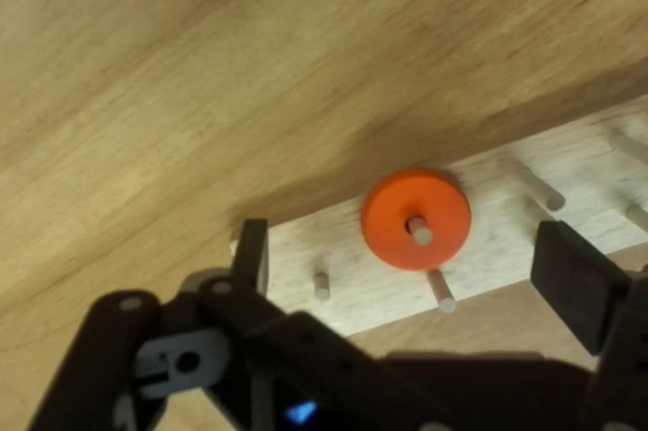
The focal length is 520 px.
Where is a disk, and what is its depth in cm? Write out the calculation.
Position in the image: (386, 220)
Edges: (360, 220), (470, 220)
Span in pixels = 470 - 360 = 110 px
Actual span ≈ 3.9 cm
Distance from the camera = focal length × actual span / span in pixels = 520 × 3.9 / 110 = 18.4 cm
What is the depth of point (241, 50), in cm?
18.1
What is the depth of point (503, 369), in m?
0.093
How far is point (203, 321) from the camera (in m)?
0.111
